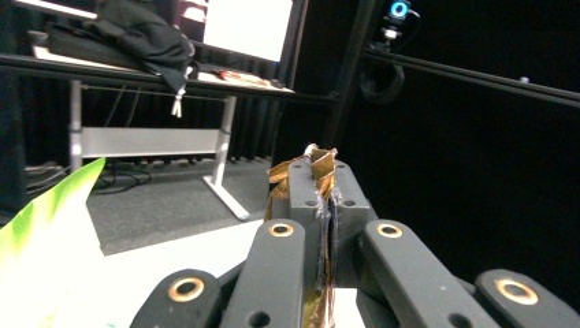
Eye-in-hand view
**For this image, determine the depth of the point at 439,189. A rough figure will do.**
48 inches

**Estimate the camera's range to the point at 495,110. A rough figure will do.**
42 inches

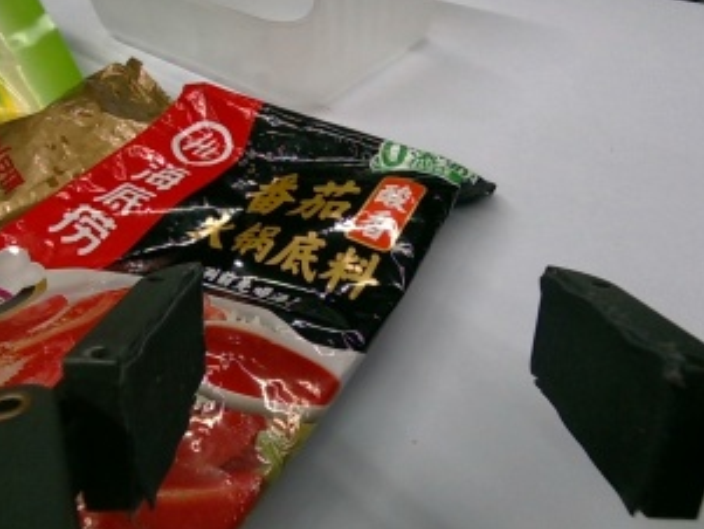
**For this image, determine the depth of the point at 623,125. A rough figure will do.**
10 inches

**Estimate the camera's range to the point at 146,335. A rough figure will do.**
3 inches

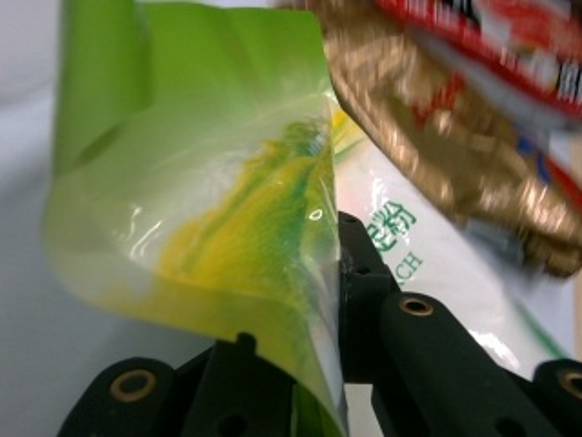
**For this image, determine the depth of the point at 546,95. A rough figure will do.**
10 inches

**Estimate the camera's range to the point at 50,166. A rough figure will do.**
5 inches

